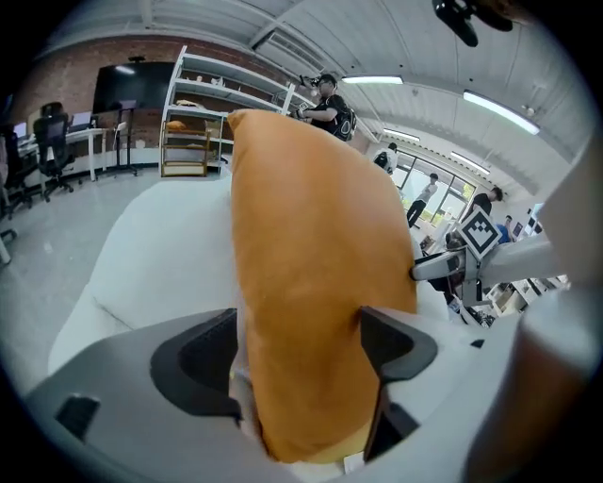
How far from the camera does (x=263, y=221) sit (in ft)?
0.461

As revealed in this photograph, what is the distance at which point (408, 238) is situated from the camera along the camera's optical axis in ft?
0.810

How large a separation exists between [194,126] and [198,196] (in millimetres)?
2862

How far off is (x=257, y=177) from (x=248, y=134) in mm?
66

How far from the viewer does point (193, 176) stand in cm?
169.1

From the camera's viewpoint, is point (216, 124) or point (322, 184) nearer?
point (322, 184)

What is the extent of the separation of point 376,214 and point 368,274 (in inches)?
3.70

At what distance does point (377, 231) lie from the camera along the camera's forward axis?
192 millimetres

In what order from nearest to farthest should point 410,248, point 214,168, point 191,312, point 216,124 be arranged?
point 191,312
point 410,248
point 216,124
point 214,168

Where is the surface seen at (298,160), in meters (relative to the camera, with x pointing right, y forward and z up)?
(-0.004, 0.151, 0.092)

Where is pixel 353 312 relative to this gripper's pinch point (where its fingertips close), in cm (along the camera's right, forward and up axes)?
(5.0, 3.4, -2.7)

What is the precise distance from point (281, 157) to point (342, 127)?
1655 mm

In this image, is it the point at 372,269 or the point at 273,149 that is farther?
the point at 372,269

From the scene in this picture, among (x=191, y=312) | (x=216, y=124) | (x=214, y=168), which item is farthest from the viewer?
(x=214, y=168)

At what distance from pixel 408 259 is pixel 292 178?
0.250 m

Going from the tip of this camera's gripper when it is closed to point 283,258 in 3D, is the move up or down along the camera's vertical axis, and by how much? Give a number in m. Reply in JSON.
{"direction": "up", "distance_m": 0.037}

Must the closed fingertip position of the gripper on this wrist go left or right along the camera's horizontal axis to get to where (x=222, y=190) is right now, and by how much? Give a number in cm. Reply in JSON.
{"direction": "left", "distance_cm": 14.1}

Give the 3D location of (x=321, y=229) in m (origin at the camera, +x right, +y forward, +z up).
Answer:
(0.021, 0.146, 0.012)

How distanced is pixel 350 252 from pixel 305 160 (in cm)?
12.0

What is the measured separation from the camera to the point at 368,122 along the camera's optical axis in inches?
141.19

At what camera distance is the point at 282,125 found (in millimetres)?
153

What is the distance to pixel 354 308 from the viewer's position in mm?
146

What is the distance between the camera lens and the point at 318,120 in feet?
3.833

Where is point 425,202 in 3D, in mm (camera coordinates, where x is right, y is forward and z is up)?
(2904, 2671, 912)

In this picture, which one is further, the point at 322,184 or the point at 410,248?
the point at 410,248

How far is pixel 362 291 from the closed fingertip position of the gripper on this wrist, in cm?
7.9

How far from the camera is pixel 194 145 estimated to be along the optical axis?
1.515 meters
